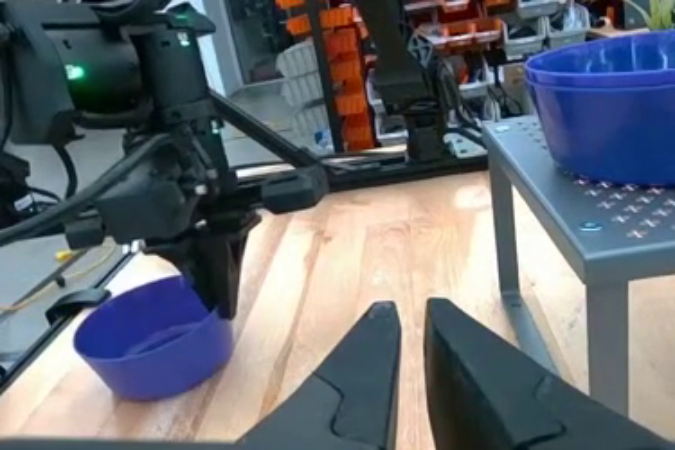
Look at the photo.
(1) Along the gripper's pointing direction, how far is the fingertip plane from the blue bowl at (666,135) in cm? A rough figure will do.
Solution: ~13 centimetres
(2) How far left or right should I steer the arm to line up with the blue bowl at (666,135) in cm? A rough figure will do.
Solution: right: 12 centimetres
